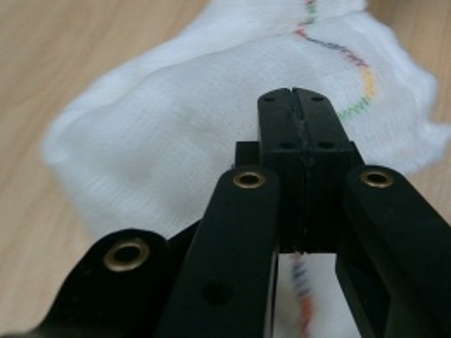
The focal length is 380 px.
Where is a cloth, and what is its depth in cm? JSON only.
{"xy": [123, 154], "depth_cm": 13.6}
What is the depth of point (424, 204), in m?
0.070
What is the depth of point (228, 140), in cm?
13.5
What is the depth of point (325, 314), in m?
0.114
